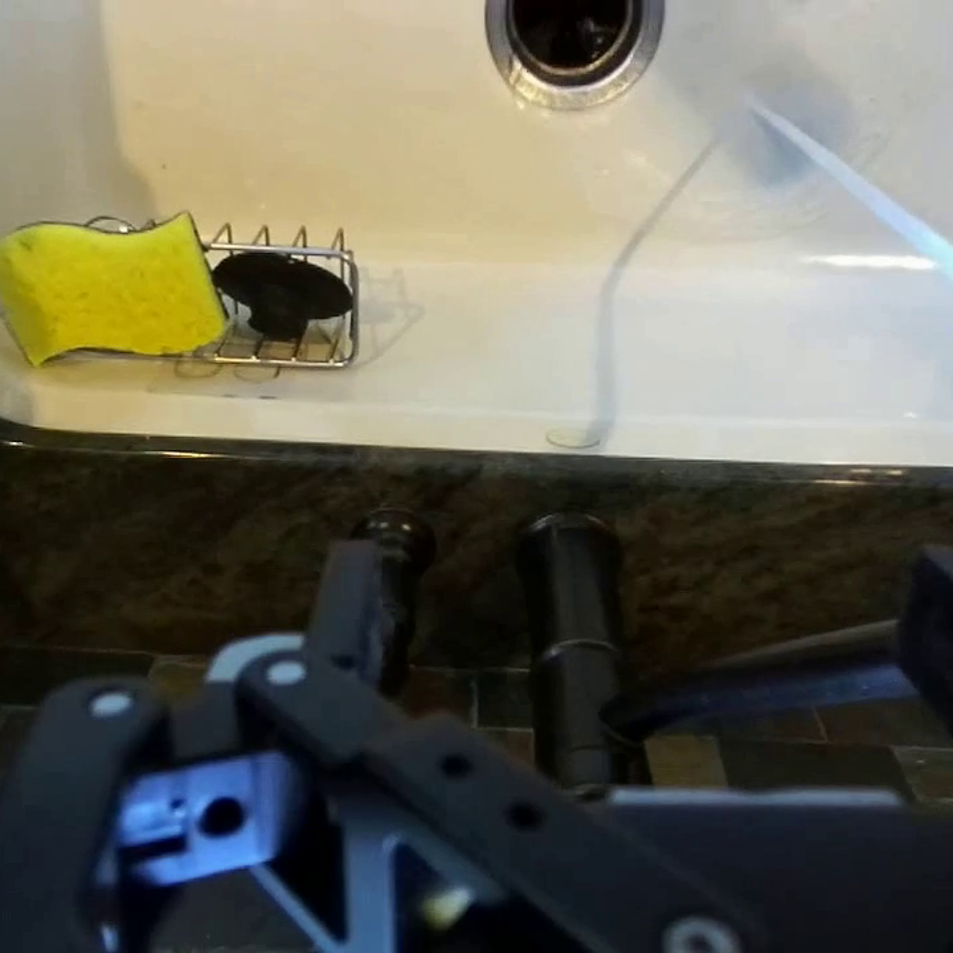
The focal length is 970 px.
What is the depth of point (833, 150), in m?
0.65
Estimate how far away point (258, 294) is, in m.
0.57
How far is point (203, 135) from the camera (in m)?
0.65
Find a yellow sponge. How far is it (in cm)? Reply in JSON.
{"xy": [95, 289], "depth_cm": 53.7}
